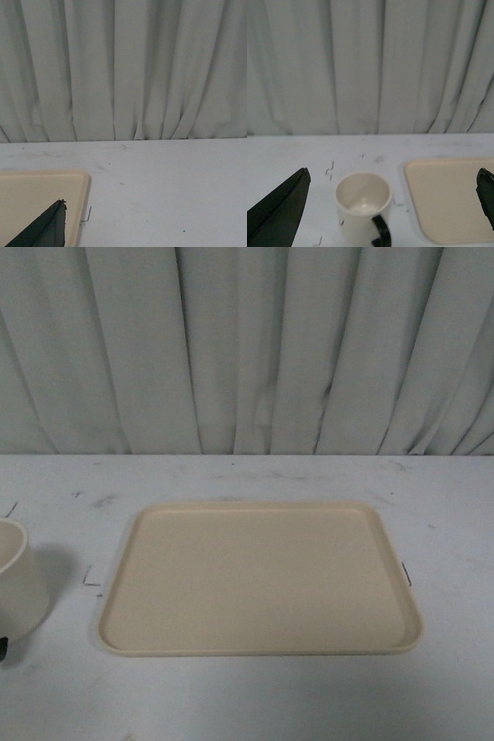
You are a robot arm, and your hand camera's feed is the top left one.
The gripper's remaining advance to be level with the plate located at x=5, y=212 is 25 cm.
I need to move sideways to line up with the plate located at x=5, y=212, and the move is 25 cm to the left.
